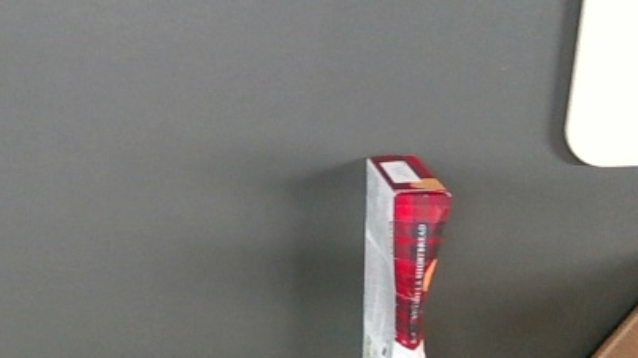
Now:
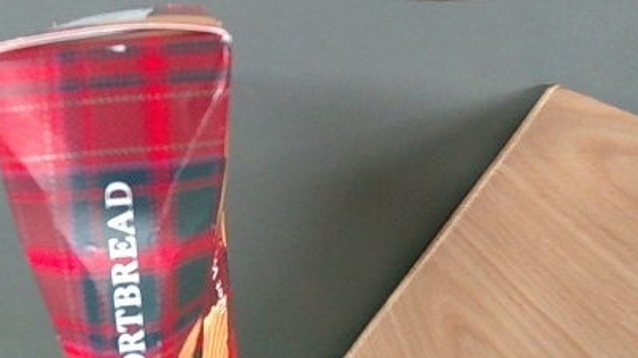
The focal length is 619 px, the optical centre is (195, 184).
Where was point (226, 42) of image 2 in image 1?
moved
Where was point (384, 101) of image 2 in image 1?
[538, 249]
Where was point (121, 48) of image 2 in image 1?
moved
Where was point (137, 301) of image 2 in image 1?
moved
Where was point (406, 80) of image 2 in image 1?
[560, 232]
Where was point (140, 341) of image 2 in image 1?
moved
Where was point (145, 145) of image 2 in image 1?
moved
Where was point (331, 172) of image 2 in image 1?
[484, 309]
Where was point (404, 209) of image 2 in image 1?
[548, 345]
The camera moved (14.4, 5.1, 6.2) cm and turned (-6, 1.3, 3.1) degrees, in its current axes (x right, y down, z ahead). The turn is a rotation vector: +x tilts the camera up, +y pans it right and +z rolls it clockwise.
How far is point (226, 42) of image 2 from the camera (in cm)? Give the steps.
Same point in image 1: it moved, so can't triangulate
Depth by eye ≈ 9.3 cm
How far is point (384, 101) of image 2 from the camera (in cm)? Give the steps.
Same point in image 1: (538, 249)
Lens distortion: small
With the camera's turn undone = (538, 249) rotated by (6, -1.3, -3.1) degrees = (520, 166)
Parallax in x = 520 - 384 = 136 px
Pixels from centre = 520 - 195 = 325 px
Depth = (focal length · move right - pixels from centre · move ahead) / parallax = (619 · 14.4 - 325 · 6.2) / 136 = (8913.6 - 2015) / 136 = 6898.6 / 136 = 50.7 cm
